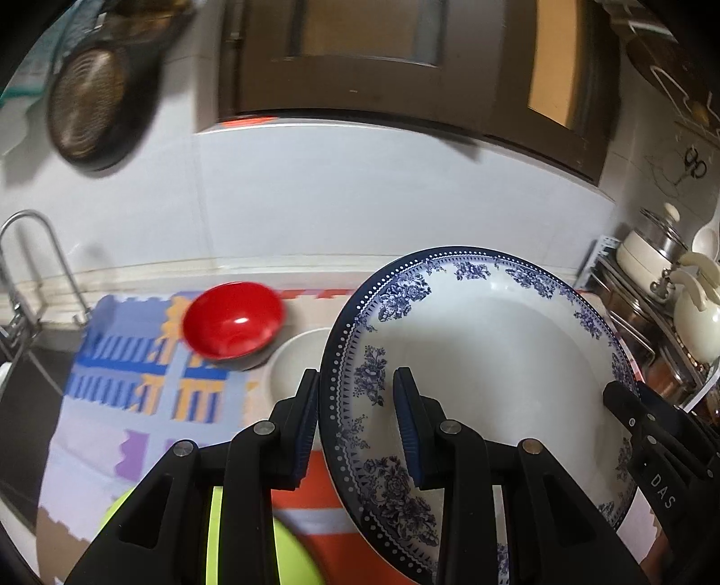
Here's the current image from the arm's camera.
The distance between the lens and the point at <206, 198> is 30 centimeters.
Along the camera's viewing axis, the point at <341, 161> is 30 centimeters out.
Taking depth into account, the blue-and-white plate at <486, 360> and the point at <521, 342> are 3 centimeters apart.
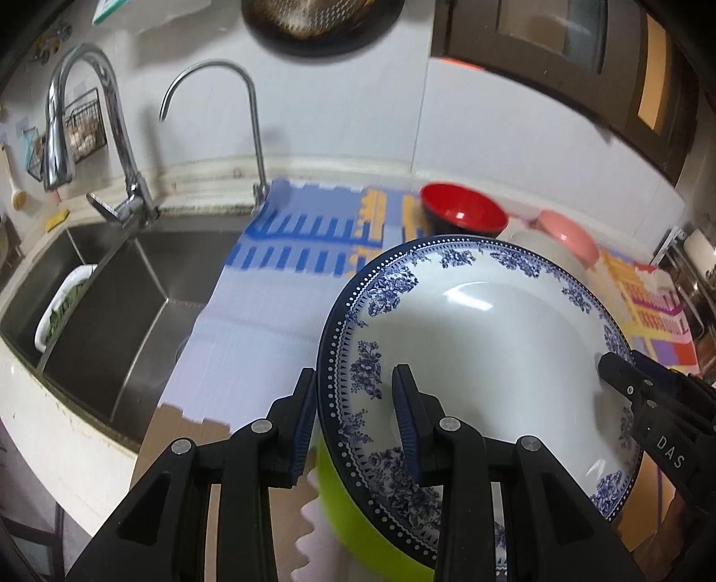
The distance between the lens and the point at <199, 429> is 18 centimeters.
Along the camera's viewing axis, the sink at <125, 291> is 38 centimeters out.
Taking depth into account, the point at <148, 381> and the sink at <125, 291> are 17 centimeters apart.
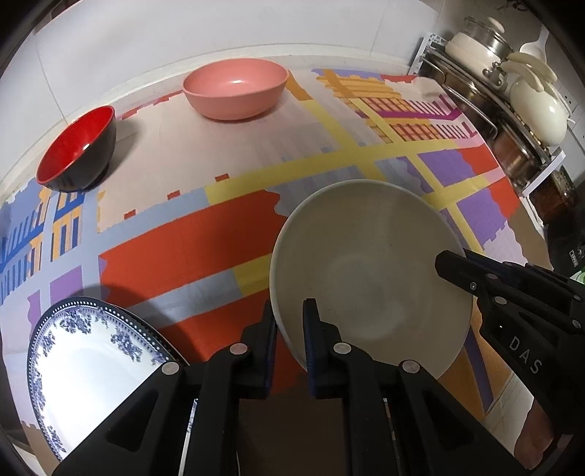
The distance between the lens and the large beige bowl at <366, 264> is 15 centimeters.
Along the camera's viewing axis, the pink bowl at <236, 88> is 23 centimeters out.
Taking depth into account, the large beige bowl at <366, 264> and the point at <247, 170> are 14 centimeters apart.
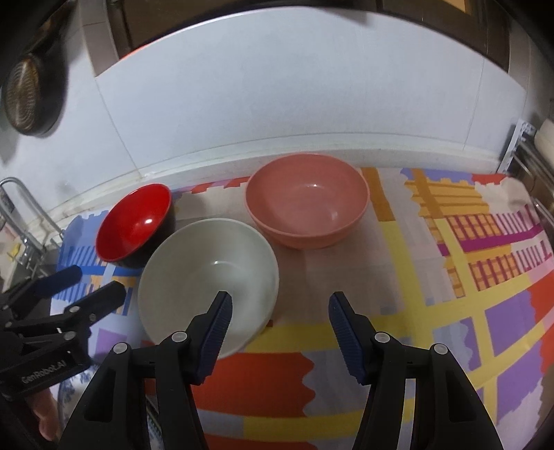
The distance between the lens and the white bowl at <208, 277> is 21 centimeters.
Along the camera's viewing axis, the mat at <450, 312> is 16 centimeters out.
Taking depth into account, the mat at <450, 312> and the pink bowl at <306, 204> are 20 centimeters apart.
